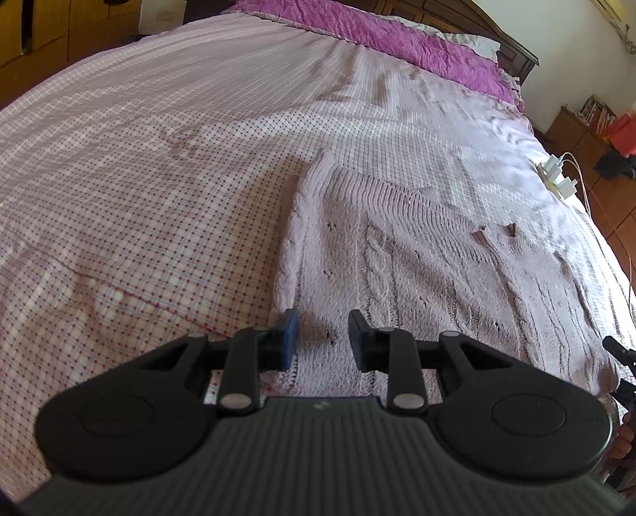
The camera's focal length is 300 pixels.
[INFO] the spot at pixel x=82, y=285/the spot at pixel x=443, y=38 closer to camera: spot at pixel x=82, y=285
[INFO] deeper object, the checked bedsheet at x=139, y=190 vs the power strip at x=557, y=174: power strip
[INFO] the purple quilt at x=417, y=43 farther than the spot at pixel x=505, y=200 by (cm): 79
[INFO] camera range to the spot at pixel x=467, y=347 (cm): 8
